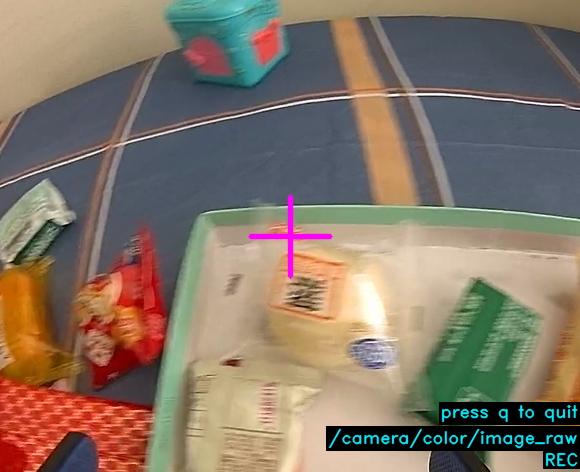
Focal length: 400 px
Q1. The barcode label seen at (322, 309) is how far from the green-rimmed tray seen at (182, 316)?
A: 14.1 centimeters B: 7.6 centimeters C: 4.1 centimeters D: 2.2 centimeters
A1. B

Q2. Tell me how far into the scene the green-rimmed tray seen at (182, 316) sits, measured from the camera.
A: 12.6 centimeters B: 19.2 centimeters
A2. B

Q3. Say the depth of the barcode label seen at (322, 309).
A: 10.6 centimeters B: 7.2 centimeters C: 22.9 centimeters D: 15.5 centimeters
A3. D

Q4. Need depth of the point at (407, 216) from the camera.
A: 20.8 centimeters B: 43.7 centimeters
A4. A

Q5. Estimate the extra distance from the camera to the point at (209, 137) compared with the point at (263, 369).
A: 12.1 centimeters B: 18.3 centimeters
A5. A

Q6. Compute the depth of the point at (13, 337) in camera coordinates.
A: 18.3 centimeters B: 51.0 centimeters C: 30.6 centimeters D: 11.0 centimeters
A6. A

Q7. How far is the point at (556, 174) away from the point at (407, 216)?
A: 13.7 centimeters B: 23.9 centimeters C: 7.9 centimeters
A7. A

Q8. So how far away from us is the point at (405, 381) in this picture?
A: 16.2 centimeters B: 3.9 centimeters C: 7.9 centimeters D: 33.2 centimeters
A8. A

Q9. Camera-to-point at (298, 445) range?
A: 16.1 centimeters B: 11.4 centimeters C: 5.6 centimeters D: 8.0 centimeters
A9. A

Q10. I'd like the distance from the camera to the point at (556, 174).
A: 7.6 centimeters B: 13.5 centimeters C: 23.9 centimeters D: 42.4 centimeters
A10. C

